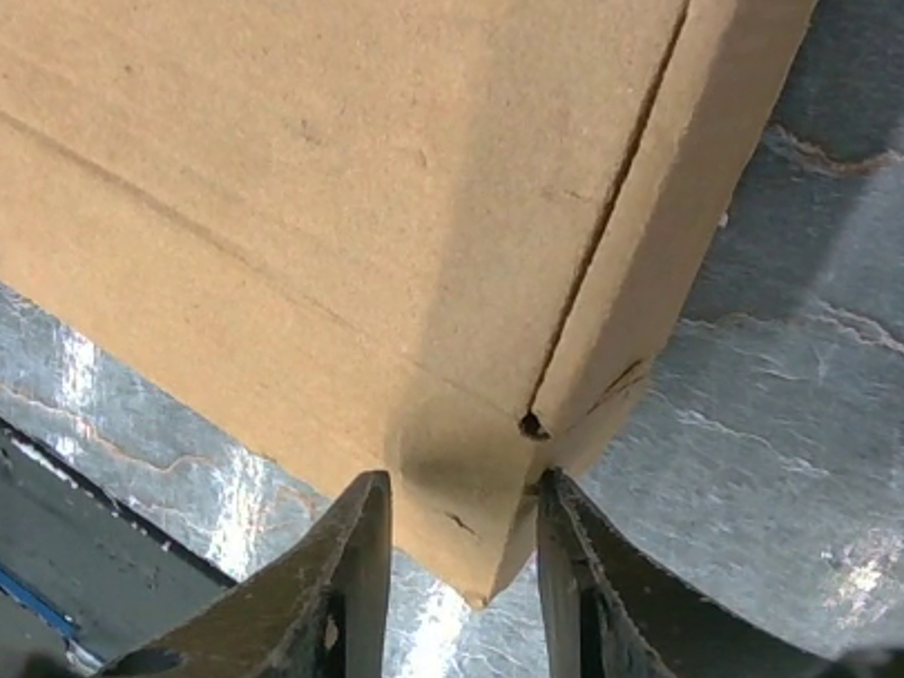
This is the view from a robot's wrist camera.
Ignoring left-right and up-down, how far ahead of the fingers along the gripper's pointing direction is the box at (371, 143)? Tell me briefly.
Looks like 2.9 cm.

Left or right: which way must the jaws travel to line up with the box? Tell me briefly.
It's left for the box.

